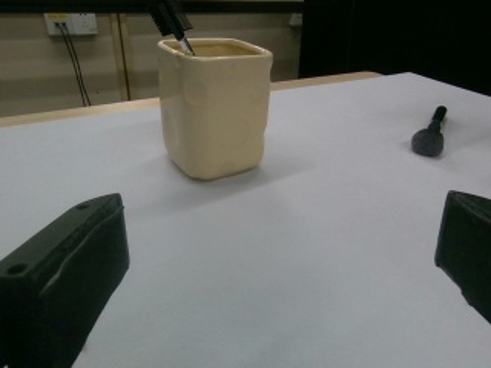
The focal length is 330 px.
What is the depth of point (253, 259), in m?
0.227
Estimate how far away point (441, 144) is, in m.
0.370
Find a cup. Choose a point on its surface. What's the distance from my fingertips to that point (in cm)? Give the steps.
Where the fingertips would meet: pixel (277, 206), depth ≈ 11.4 cm
Cup: pixel (214, 83), depth ≈ 25.2 cm
Ahead = object depth − fingertip depth = 25.2 − 11.4 = 13.8 cm
Right of the fingertips ≈ -3.6 cm
Down from the fingertips ≈ -8.4 cm
Total distance = √(ahead² + right² + down²) = √(13.8² + (-3.6)² + (-8.4)²) = 16.6 cm
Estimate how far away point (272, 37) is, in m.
1.793
